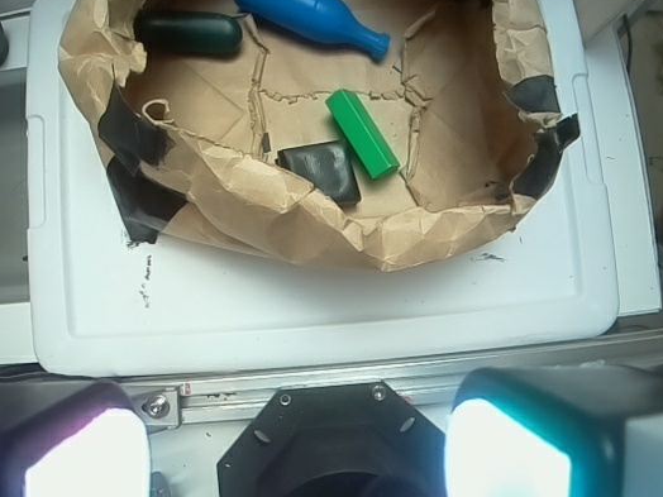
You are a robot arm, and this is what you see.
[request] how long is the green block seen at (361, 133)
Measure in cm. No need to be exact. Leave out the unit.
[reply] 6
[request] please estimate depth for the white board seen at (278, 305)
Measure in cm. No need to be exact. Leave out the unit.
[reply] 29
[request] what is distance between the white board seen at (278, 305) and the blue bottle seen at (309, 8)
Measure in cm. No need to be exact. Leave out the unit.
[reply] 20
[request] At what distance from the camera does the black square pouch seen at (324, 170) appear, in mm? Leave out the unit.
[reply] 268
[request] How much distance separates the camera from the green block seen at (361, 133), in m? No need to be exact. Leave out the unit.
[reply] 0.27
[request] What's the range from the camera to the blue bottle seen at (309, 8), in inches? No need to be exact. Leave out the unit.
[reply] 11
